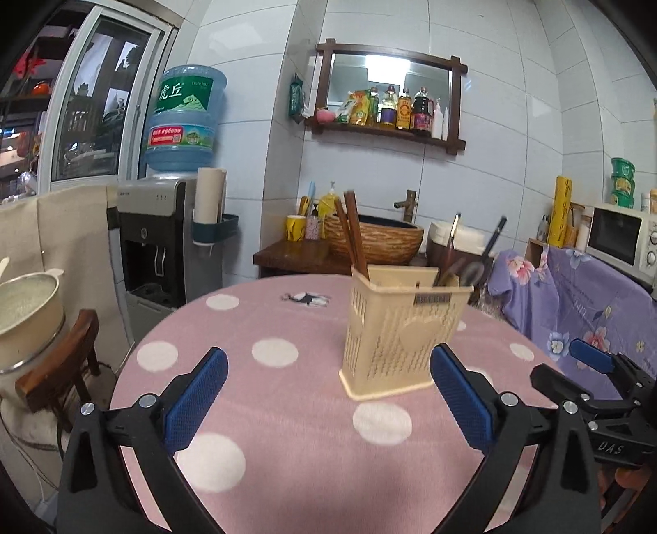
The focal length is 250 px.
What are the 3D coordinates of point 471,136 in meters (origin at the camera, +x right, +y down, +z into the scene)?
(0.706, -0.686, 0.963)

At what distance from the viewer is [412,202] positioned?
1044 millimetres

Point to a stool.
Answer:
[58, 363]

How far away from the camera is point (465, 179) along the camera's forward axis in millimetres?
1041

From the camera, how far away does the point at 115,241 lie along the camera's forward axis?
0.661 m

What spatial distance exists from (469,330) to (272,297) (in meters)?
0.437

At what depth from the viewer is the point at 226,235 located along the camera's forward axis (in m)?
0.771

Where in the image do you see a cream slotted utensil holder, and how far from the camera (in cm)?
[400,333], 25.8 cm

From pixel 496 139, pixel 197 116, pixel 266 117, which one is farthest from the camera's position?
pixel 496 139

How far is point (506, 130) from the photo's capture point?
901 millimetres

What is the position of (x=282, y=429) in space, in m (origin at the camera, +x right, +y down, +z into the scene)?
(-0.050, 0.165, 0.231)

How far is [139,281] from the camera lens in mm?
763

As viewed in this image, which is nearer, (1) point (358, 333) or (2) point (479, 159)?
(1) point (358, 333)

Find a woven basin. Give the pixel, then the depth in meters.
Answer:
[373, 242], 0.794 meters

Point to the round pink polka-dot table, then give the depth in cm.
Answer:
(296,410), 25.9 cm

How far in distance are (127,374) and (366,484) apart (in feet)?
1.049

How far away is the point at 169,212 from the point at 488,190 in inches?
53.16

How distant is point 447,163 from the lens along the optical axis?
3.392 feet

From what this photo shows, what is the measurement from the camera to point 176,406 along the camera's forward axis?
0.062 meters

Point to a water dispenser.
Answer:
[172, 229]

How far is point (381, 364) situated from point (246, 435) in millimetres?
170

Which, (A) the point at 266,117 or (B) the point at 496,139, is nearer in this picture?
(A) the point at 266,117
